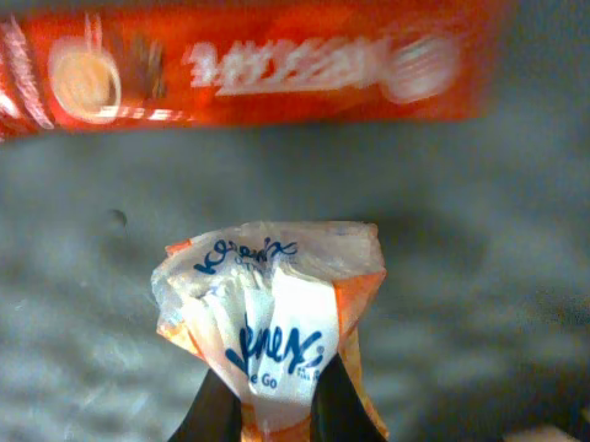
What is the depth value of the point at (x=263, y=133)? Use m. Return JSON.
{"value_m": 0.139}
Compute the depth of the point at (x=57, y=291) in camera coordinates. Use m. Return JSON.
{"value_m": 0.150}
depth check: the point at (x=31, y=291) beyond the point at (x=229, y=294)? Return JSON.
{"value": true}
